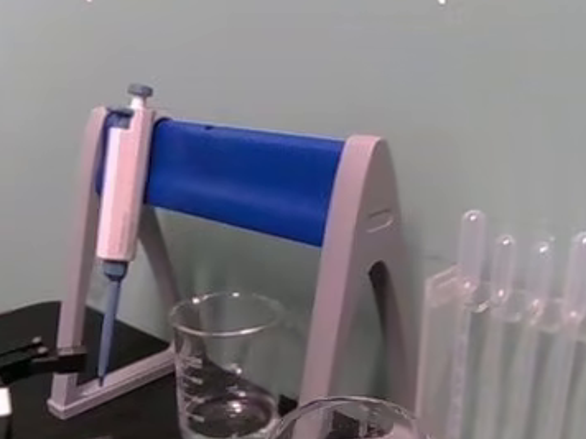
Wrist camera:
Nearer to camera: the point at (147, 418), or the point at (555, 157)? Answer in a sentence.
Out of the point at (147, 418) and the point at (555, 157), closest to the camera is the point at (555, 157).

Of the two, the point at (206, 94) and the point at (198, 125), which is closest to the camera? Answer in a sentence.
Comparing how far the point at (206, 94) and the point at (198, 125) are from the camera, the nearer is the point at (198, 125).

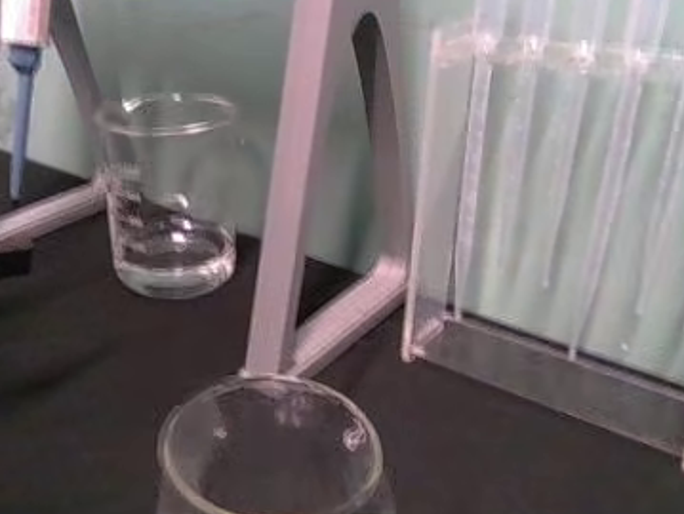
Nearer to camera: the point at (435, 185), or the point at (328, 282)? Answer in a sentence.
Out of the point at (435, 185) and the point at (328, 282), closest to the camera is the point at (435, 185).

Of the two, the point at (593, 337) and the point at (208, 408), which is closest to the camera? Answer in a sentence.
Comparing how far the point at (593, 337) and the point at (208, 408) are from the camera, the nearer is the point at (208, 408).

